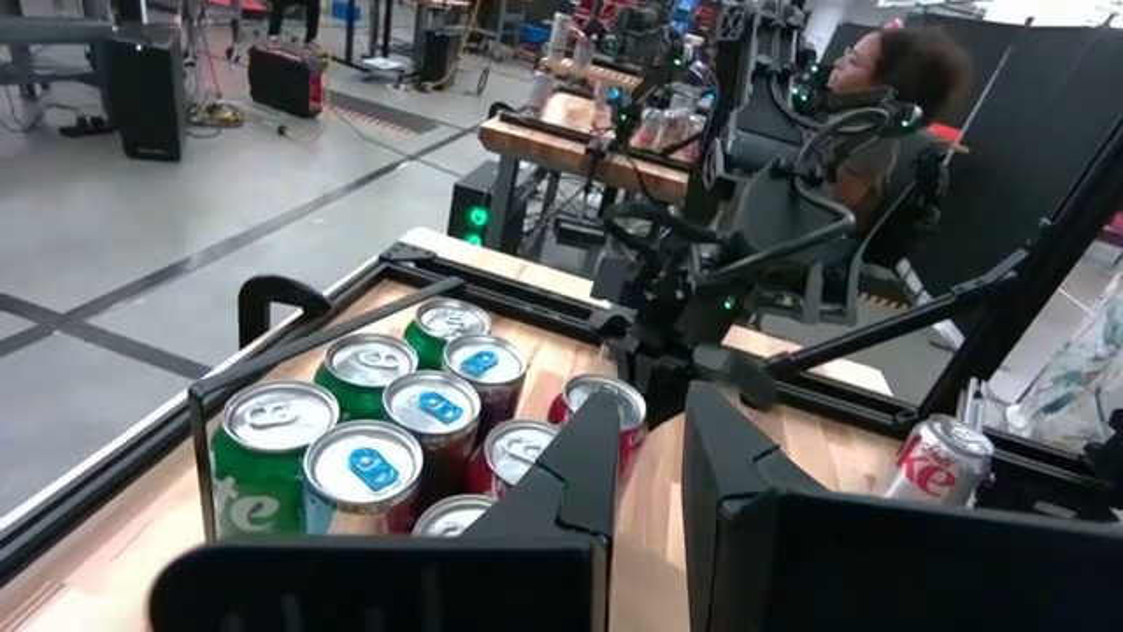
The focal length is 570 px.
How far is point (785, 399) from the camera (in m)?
0.724
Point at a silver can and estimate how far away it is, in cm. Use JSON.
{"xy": [364, 462], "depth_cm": 26.1}
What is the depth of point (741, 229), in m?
0.361
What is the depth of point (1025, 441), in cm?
74.6
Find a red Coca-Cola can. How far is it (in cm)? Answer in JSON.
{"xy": [937, 473], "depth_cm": 50.8}
